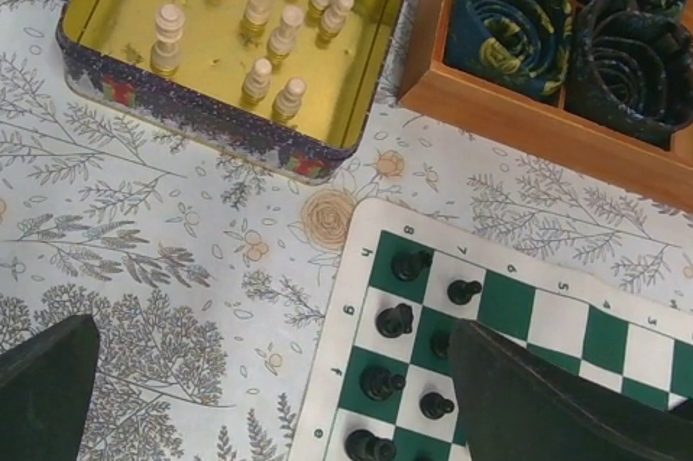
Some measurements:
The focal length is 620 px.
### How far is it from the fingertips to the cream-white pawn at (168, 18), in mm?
239

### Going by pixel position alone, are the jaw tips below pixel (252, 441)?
no

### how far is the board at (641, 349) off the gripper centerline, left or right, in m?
right: 0.239

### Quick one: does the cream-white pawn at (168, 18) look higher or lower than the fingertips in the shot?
higher

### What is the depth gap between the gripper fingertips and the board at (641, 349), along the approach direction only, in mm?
135

